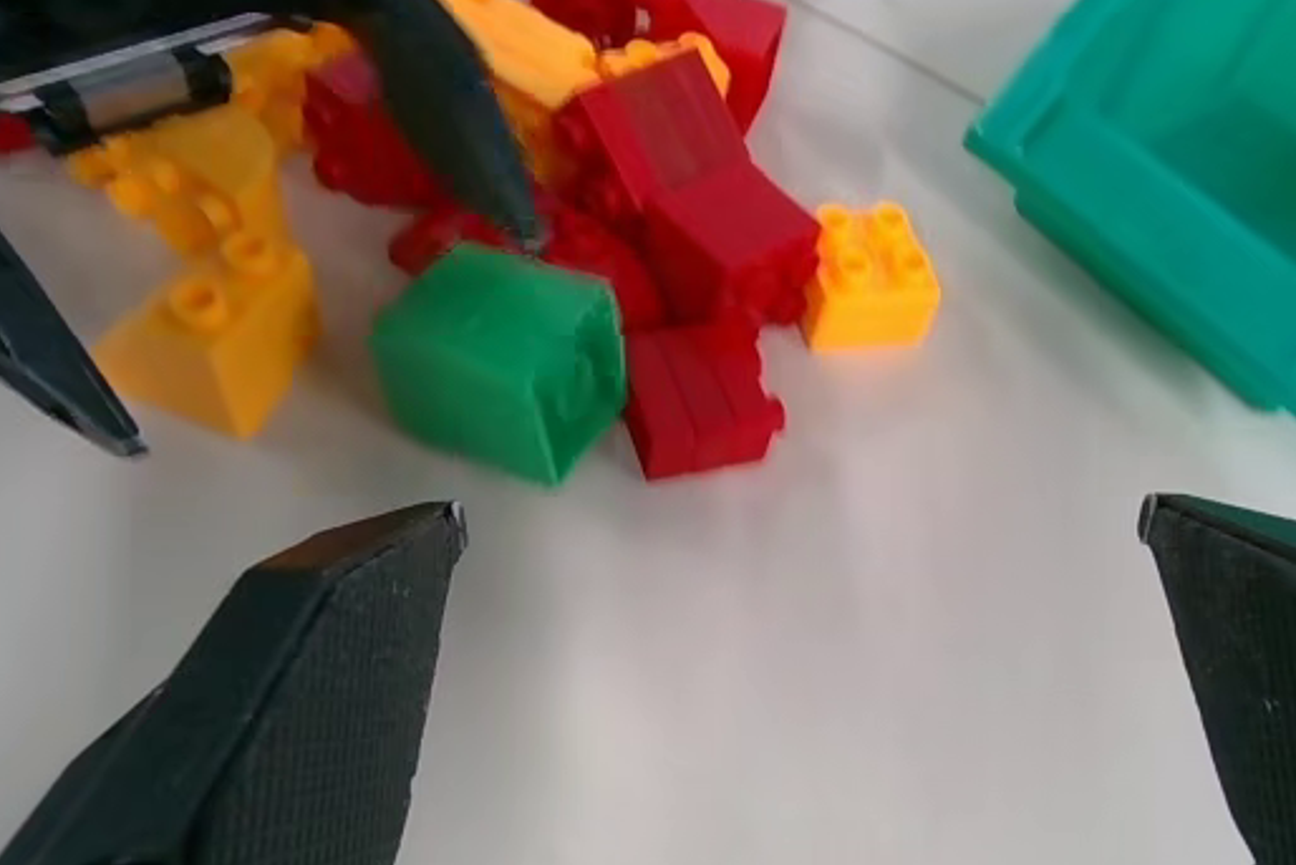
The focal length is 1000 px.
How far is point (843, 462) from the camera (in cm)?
23.3
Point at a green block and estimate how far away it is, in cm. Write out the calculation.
Location: (500, 354)
Edges: (380, 315), (622, 400)
Size in pixels = sqrt((622 - 380)^2 + (400 - 315)^2) = 256 px
Actual size: about 5.1 cm
Depth = focal length * actual size / size in pixels = 1000 * 5.1 / 256 = 19.9 cm
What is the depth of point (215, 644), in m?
0.07
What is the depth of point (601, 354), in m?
0.20
